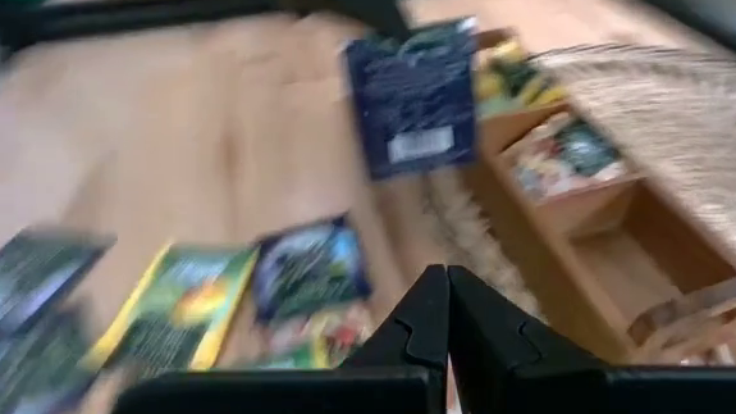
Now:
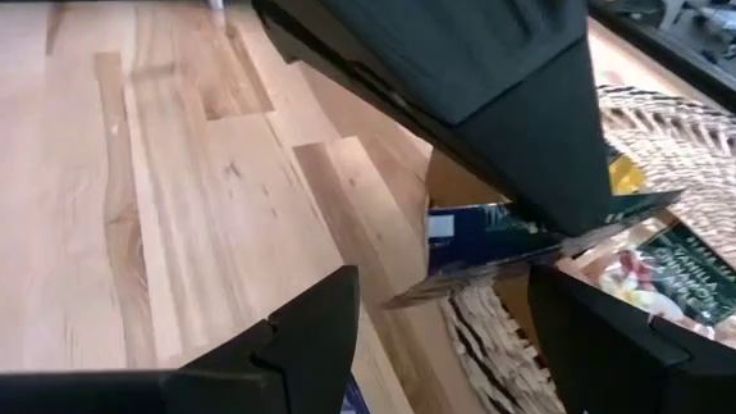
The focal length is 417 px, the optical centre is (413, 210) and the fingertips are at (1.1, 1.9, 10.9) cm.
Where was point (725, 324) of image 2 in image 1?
[597, 174]
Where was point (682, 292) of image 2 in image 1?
[574, 158]
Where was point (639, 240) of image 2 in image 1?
[553, 130]
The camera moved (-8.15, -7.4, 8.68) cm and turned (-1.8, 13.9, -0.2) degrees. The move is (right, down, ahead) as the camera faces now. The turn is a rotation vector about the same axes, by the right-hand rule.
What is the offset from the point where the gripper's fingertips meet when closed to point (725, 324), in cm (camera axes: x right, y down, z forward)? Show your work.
Same point in image 1: (597, 174)
Lens distortion: small
With the camera's turn undone = (597, 174) rotated by (1.8, -13.9, 0.2) degrees = (486, 164)
Disparity in x = 486 - 725 = -239 px
Pixels from centre = 486 - 413 = 73 px
Depth = (focal length * move right - pixels from centre * move ahead) / disparity = (417 * (-8.15) - 73 * 8.68) / (-239) = (-3398.55 - 633.64) / (-239) = -4032.19 / (-239) = 16.9 cm
Right of the camera: about 12.8 cm
Down from the camera: about 4.7 cm
Offset = (right, down, depth) - fingertips = (12.8, 4.7, 16.9) - (1.1, 1.9, 10.9) = (11.7, 2.8, 6.0) cm
Between the fingers? no
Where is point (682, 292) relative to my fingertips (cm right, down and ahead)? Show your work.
Same point in image 1: (574, 158)
Lens distortion: small
With the camera's turn undone = (574, 158) rotated by (1.8, -13.9, 0.2) degrees = (466, 148)
Disparity in x = 466 - 682 = -216 px
Pixels from centre = 466 - 413 = 53 px
Depth = (focal length * move right - pixels from centre * move ahead) / disparity = (417 * (-8.15) - 53 * 8.68) / (-216) = (-3398.55 - 460.04) / (-216) = -3858.59 / (-216) = 17.9 cm
Right of the camera: about 11.7 cm
Down from the camera: about 3.6 cm
Offset = (right, down, depth) - fingertips = (11.7, 3.6, 17.9) - (1.1, 1.9, 10.9) = (10.6, 1.7, 7.0) cm
Between the fingers? no
